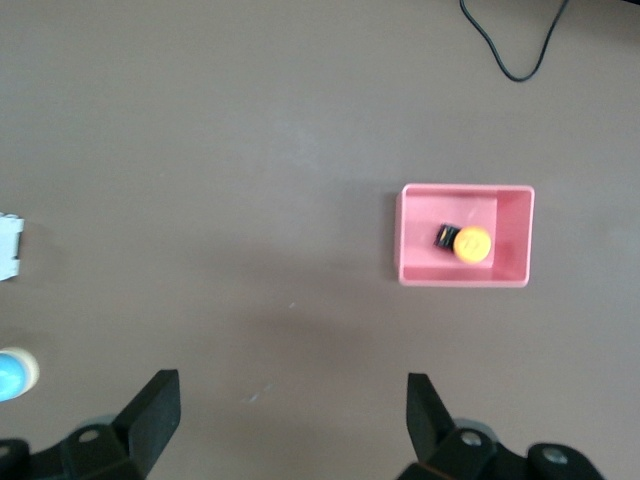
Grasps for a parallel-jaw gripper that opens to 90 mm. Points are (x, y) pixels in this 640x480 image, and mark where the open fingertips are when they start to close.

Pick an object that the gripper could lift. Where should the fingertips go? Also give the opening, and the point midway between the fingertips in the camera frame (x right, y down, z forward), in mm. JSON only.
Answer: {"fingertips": [[451, 288], [452, 265]], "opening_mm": 29, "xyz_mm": [155, 43, 464]}

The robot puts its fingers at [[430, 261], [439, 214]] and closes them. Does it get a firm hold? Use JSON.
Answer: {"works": false, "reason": "slips"}

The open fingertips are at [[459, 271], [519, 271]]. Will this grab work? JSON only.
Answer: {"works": false, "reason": "slips"}

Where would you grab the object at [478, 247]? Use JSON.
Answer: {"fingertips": [[454, 267], [469, 216]]}

